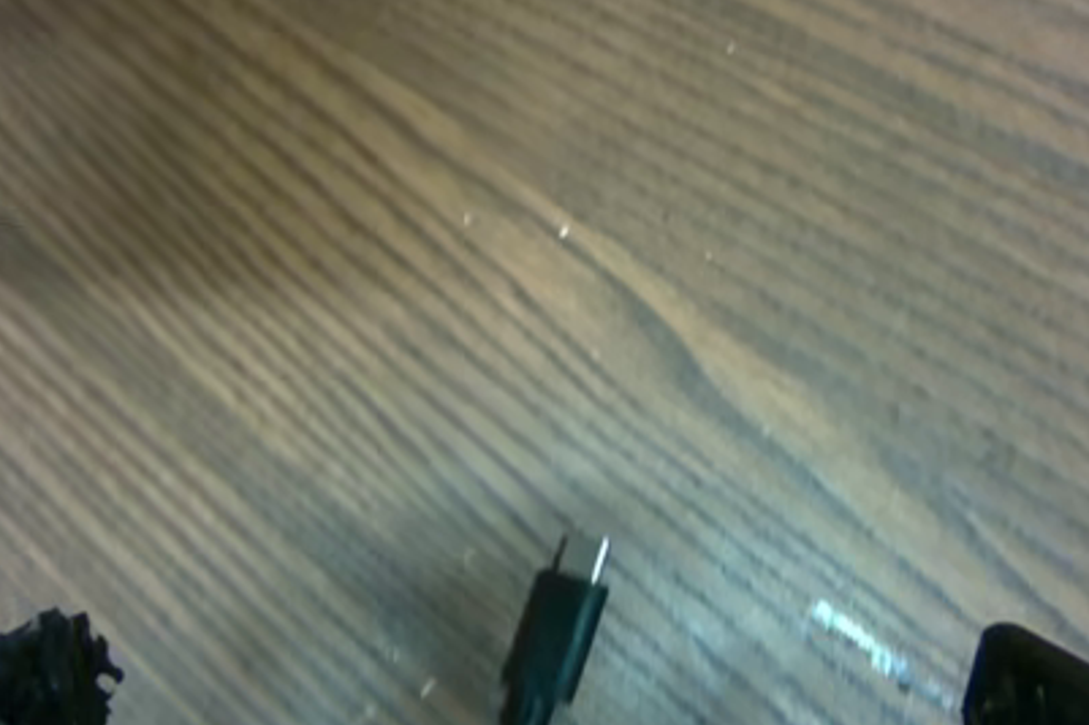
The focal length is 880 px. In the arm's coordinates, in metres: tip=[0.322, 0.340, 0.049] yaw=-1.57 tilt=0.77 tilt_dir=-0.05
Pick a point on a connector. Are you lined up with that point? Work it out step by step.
Connector: pixel (566, 601)
Spot straight below the gripper: (526, 664)
Error right in the picture ≈ 0.006 m
Error up in the picture ≈ 0.010 m
Picture right, in the arm's axes = (cos(yaw), sin(yaw)) = (cos(-1.57), sin(-1.57)) = (0.001, -1.000)
Picture up, in the arm's axes = (-sin(yaw), cos(yaw)) = (1.000, 0.001)
Move = error right * picture right + error up * picture up = 0.006 * (0.001, -1.000) + 0.010 * (1.000, 0.001) = (0.010, -0.006) m
Goal = tip + move = (0.322, 0.340) + (0.010, -0.006) = (0.332, 0.334) m
Length of the move = sqrt(0.010^2 + (-0.006)^2) = 0.012 m
Lined up (within 0.02 m)? 0.012 < 0.02, so yes
